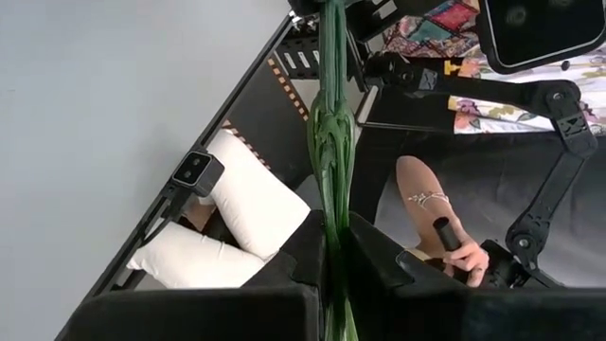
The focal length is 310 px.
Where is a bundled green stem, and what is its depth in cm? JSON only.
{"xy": [333, 203], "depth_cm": 9.6}
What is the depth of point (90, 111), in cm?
30.1
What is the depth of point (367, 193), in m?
2.129
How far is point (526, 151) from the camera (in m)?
1.735
